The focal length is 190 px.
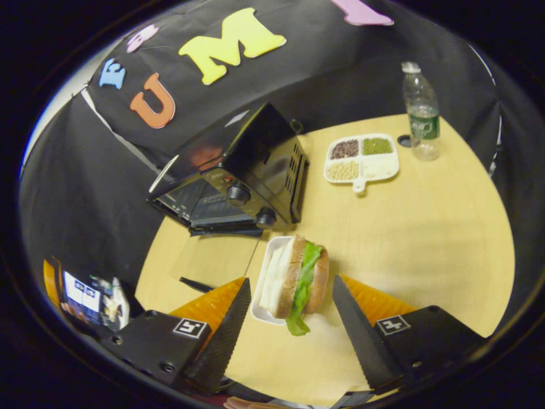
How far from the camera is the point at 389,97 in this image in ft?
1.271

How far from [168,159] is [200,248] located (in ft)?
2.179

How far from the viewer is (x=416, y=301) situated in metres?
0.143

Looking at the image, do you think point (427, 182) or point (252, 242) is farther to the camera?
point (252, 242)

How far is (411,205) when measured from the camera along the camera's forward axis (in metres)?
0.230

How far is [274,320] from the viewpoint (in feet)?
0.704

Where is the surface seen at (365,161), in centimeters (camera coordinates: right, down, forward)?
(18.8, -10.0, 32.6)

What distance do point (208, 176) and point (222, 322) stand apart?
0.718 feet

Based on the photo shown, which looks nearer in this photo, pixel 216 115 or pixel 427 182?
pixel 427 182

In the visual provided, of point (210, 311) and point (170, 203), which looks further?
point (170, 203)

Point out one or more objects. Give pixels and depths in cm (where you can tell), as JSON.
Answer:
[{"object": "lettuce sandwich", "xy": [300, 275], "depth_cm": 16.2}, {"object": "white tray", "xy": [266, 272]}]

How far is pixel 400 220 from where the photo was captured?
23.0 centimetres

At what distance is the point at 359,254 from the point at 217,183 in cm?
24.0

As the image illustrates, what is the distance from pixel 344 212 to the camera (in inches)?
11.90

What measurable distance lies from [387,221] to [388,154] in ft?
0.547

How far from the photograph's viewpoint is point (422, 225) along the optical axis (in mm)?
202

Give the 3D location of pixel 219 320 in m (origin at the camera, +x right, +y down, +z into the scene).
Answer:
(-0.030, 0.070, 0.076)

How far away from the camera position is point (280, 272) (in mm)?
178
